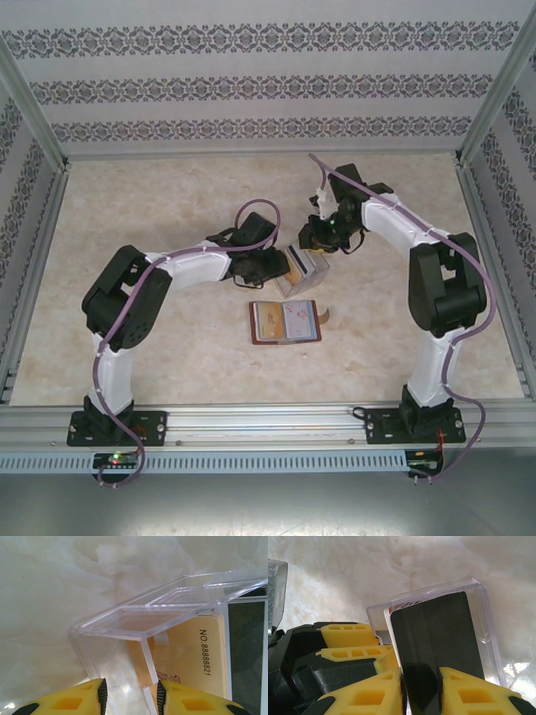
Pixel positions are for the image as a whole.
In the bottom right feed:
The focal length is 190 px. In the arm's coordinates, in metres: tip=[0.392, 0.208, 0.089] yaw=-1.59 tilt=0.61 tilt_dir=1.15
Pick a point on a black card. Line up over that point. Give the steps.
Black card: pixel (435, 632)
Going straight down, the gripper lands at: (422, 676)
Gap right in the image ~ 0.000 m
Gap up in the image ~ 0.018 m
Image right, in the arm's axes = (cos(yaw), sin(yaw)) = (cos(-1.59), sin(-1.59)) = (-0.019, -1.000)
Image up, in the arm's axes = (-sin(yaw), cos(yaw)) = (1.000, -0.019)
Move = gap right * image right + gap up * image up = 0.000 * (-0.019, -1.000) + 0.018 * (1.000, -0.019) = (0.018, 0.000) m
New position = tip + move = (0.392, 0.208) + (0.018, 0.000) = (0.410, 0.208) m
Distance to move = sqrt(0.018**2 + 0.000**2) = 0.018 m
Lined up already (within 0.02 m)? 0.018 < 0.02, so yes
